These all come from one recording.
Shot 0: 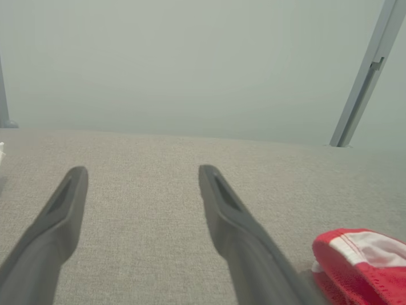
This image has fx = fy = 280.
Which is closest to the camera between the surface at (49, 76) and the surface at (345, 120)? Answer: The surface at (49, 76) is closer.
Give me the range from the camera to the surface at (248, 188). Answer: I'd estimate 0.365 m.
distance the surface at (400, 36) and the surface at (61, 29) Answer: roughly 0.868 m
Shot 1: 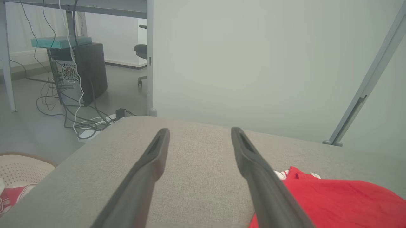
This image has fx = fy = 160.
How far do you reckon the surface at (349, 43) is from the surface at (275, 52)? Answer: Around 0.294 m.
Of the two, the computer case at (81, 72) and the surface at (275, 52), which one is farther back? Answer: The computer case at (81, 72).
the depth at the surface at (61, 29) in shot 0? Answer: It's 0.649 m away.
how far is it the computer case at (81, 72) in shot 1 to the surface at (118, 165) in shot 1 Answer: Looks like 1.247 m.
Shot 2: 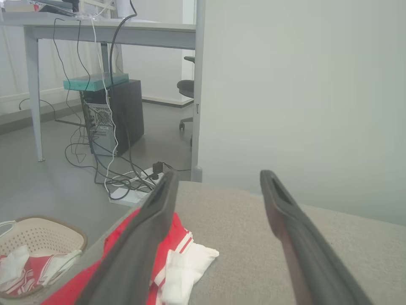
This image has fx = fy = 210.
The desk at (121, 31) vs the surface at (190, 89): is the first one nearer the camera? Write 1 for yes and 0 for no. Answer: 1
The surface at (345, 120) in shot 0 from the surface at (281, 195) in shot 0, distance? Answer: About 0.641 m, straight-line.
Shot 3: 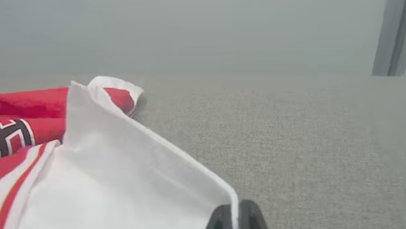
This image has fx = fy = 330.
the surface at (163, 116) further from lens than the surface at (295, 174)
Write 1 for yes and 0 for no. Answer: 1
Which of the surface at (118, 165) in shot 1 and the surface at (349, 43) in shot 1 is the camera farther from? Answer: It's the surface at (349, 43) in shot 1.
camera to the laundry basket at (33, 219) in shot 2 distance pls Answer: Its depth is about 0.720 m.
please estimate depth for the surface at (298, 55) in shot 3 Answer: It's 0.683 m away.
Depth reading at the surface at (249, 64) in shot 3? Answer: It's 0.715 m away.
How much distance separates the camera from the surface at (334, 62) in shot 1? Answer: About 0.645 m from the camera.
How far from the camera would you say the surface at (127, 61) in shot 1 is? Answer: Roughly 2.777 m from the viewpoint.
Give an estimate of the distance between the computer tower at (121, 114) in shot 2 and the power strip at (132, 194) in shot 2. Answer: Somewhere around 0.656 m.
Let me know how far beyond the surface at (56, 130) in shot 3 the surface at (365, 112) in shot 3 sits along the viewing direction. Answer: Estimated 0.056 m.
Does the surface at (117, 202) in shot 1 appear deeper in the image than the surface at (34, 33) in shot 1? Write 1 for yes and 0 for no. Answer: 0
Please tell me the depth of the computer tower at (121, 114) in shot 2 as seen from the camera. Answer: Depth: 1.495 m.
